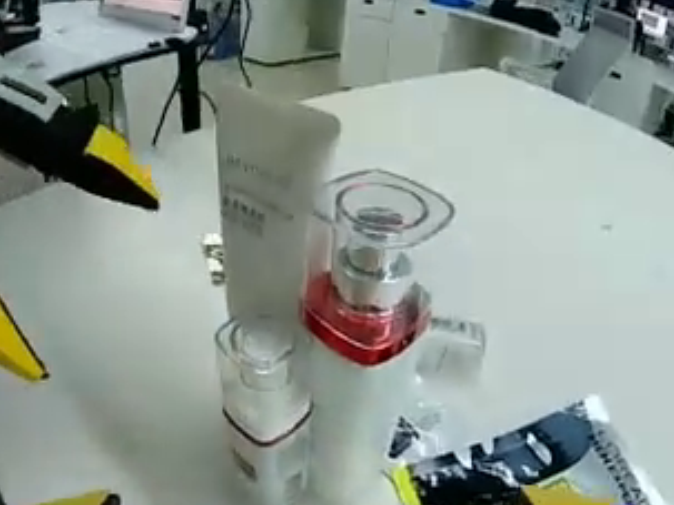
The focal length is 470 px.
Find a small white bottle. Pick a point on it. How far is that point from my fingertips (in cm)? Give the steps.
Where the fingertips would meet: at (357, 481), depth ≈ 12.8 cm
Small white bottle: at (263, 390), depth ≈ 15.6 cm
Forward = object depth - fingertip depth = 15.6 - 12.8 = 2.8 cm
Right of the fingertips ≈ -3.0 cm
Down from the fingertips ≈ -2.1 cm
Total distance = sqrt(forward^2 + right^2 + down^2) = sqrt(2.8^2 + (-3.0)^2 + (-2.1)^2) = 4.6 cm
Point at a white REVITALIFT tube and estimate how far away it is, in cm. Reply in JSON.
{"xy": [272, 143], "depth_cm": 15.1}
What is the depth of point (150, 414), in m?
0.264
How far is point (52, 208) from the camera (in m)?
0.437
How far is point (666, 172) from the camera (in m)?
0.646
